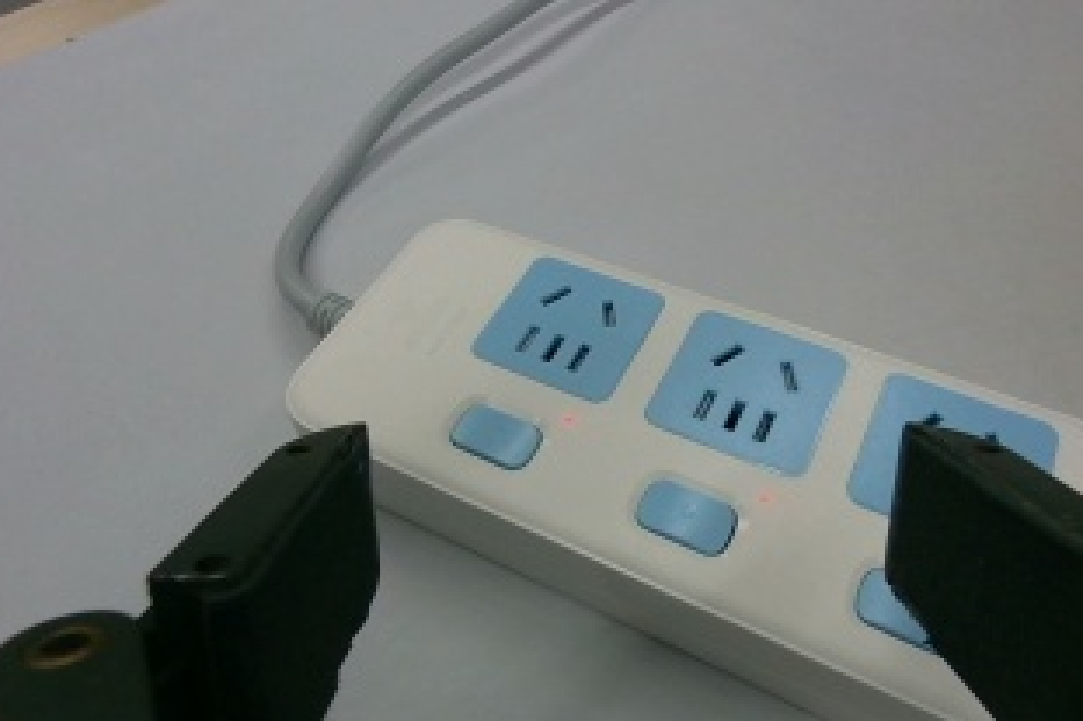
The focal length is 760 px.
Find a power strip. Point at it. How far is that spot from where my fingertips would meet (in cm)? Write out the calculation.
Where the fingertips would meet: at (639, 468), depth ≈ 11.4 cm
Power strip: at (632, 437), depth ≈ 15.4 cm
Ahead = object depth − fingertip depth = 15.4 − 11.4 = 4.0 cm
Right of the fingertips ≈ 0.2 cm
Down from the fingertips ≈ -0.4 cm
Straight-line distance = √(ahead² + right² + down²) = √(4.0² + 0.2² + (-0.4)²) = 4.0 cm
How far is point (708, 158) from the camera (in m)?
0.25
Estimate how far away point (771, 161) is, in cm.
24.7
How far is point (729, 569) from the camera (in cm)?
13.7
